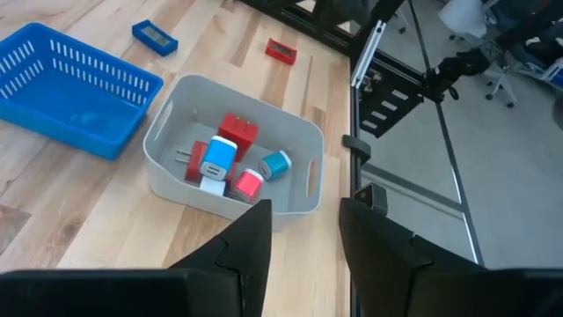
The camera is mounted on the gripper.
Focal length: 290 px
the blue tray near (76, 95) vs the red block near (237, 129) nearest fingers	The red block
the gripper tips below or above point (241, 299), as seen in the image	Above
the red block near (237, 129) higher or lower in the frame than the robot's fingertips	Higher
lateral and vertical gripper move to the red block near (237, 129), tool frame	Left: 2.7 inches, then down: 1.1 inches
